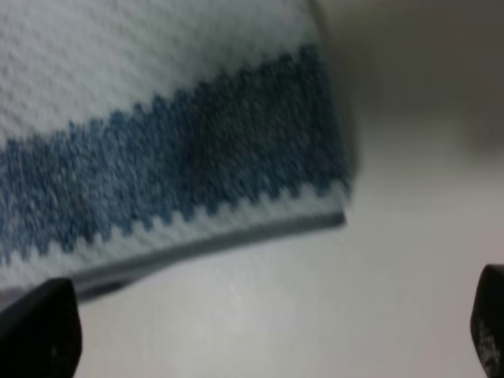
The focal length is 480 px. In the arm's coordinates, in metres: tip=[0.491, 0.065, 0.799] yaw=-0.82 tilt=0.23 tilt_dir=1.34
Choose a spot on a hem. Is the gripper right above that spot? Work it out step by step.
Hem: at (220, 239)
Spot straight below the gripper: (284, 236)
Gap right in the picture ≈ -0.025 m
Gap up in the picture ≈ -0.002 m
Picture right, in the arm's axes = (cos(yaw), sin(yaw)) = (cos(-0.82), sin(-0.82)) = (0.682, -0.731)
Picture up, in the arm's axes = (-sin(yaw), cos(yaw)) = (0.731, 0.682)
Move = gap right * picture right + gap up * picture up = -0.025 * (0.682, -0.731) + (-0.002) * (0.731, 0.682) = (-0.019, 0.017) m
Target = tip + move = (0.491, 0.065) + (-0.019, 0.017) = (0.472, 0.082) m
Distance to move = sqrt((-0.019)^2 + 0.017^2) = 0.025 m
Lined up (within 0.02 m)? 0.025 >= 0.02, so no
